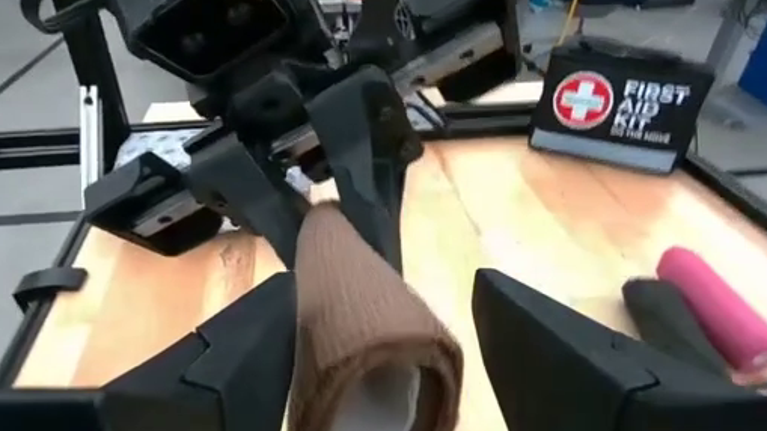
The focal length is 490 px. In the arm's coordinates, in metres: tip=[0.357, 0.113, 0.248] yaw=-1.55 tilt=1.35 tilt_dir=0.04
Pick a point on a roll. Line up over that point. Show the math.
Roll: at (748, 339)
Spot straight below the gripper: (383, 288)
Offset right in the image: about 0.285 m
Offset up in the image: about 0.169 m (measured in the arm's xy plane; from this camera angle, the point appears below the landing spot)
Image right, in the arm's axes = (cos(yaw), sin(yaw)) = (cos(-1.55), sin(-1.55)) = (0.021, -1.000)
Image up, in the arm's axes = (-sin(yaw), cos(yaw)) = (1.000, 0.021)
Move = offset right * image right + offset up * image up = 0.285 * (0.021, -1.000) + 0.169 * (1.000, 0.021) = (0.175, -0.281) m
New position = tip + move = (0.357, 0.113) + (0.175, -0.281) = (0.532, -0.168) m
Distance to move = sqrt(0.175^2 + (-0.281)^2) = 0.331 m
Lined up to begin with (within 0.02 m)? 0.331 >= 0.02, so no
